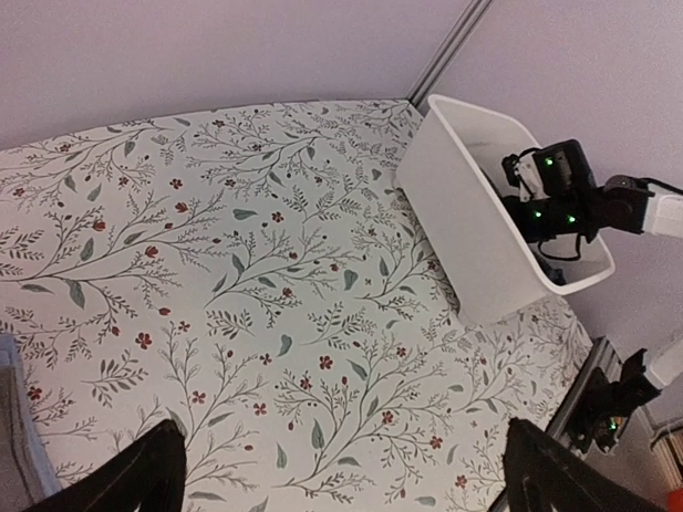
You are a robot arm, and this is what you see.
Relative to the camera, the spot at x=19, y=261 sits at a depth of 0.307 m.
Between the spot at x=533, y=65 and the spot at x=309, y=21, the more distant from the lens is the spot at x=533, y=65.
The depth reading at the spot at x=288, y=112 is 0.626 m.
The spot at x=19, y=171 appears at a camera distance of 0.353 m.
